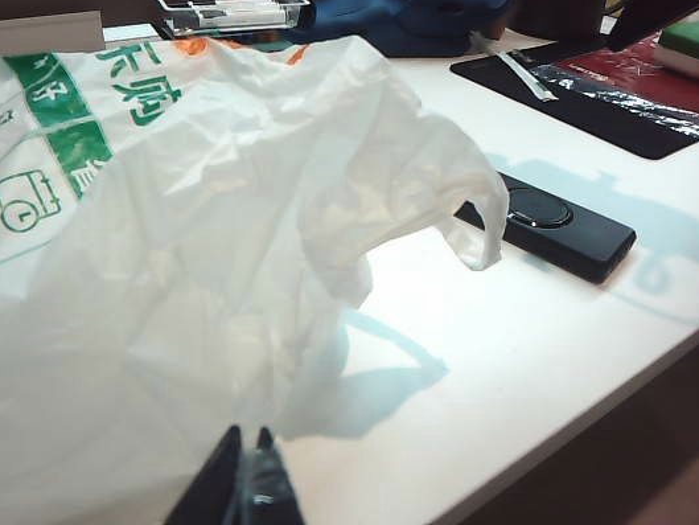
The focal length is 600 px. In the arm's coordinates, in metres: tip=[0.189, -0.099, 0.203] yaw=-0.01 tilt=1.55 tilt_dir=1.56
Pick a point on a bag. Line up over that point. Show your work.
Bag: at (73, 340)
Going straight down, the gripper lands: below the image
Gap right in the image ≈ -0.070 m
Gap up in the image ≈ 0.089 m
Image right, in the arm's axes = (cos(yaw), sin(yaw)) = (cos(-0.01), sin(-0.01)) = (1.000, -0.010)
Image up, in the arm's axes = (-sin(yaw), cos(yaw)) = (0.010, 1.000)
Move = gap right × image right + gap up × image up = -0.070 × (1.000, -0.010) + 0.089 × (0.010, 1.000) = (-0.069, 0.090) m
Goal = tip + move = (0.189, -0.099) + (-0.069, 0.090) = (0.120, -0.009) m
Length of the move = √((-0.069)² + 0.090²) = 0.113 m
Lined up before the move (within 0.02 m)? 0.113 ≥ 0.02, so no
